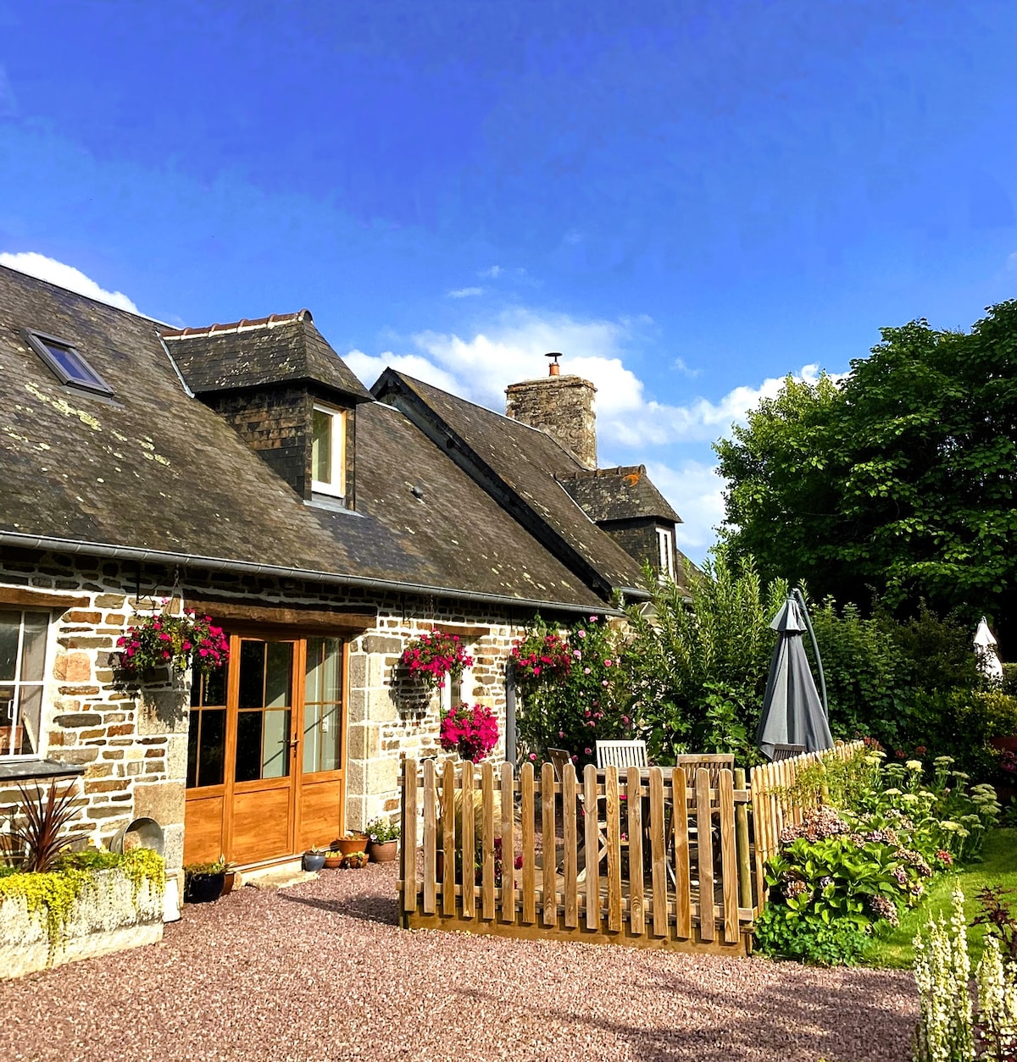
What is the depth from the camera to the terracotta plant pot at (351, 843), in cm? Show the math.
Edge pixels: (333, 844), (368, 843)
Physical size parallel to the image plane ≈ 34.4 cm
Size in pixels = √((368 - 333)² + (844 - 843)²) = 35 px
Focal length ≈ 940 px
Distance from the camera = focal length · physical size / size in pixels = 940 · 34.4 / 35 = 923.9 cm
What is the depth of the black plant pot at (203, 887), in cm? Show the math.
Edge pixels: (185, 886), (224, 886)
Physical size parallel to the image plane ≈ 31.6 cm
Size in pixels = 224 - 185 = 39 px
Distance from the camera = focal length · physical size / size in pixels = 940 · 31.6 / 39 = 761.6 cm
